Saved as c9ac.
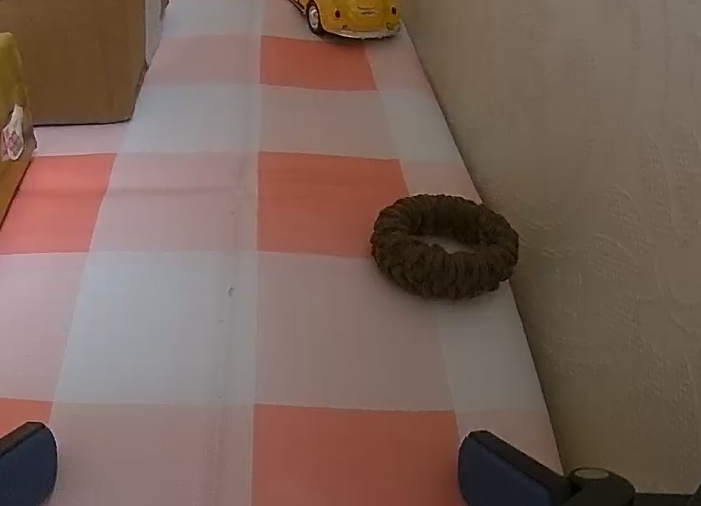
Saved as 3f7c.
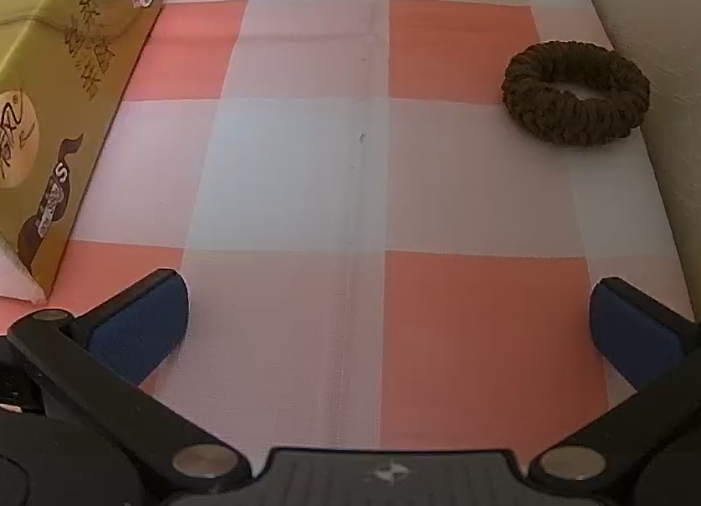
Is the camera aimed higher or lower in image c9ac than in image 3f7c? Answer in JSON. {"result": "higher"}
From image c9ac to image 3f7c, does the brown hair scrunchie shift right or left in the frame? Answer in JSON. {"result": "right"}
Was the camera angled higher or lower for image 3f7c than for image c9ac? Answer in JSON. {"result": "lower"}
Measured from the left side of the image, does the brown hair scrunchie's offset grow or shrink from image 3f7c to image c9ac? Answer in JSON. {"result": "shrink"}
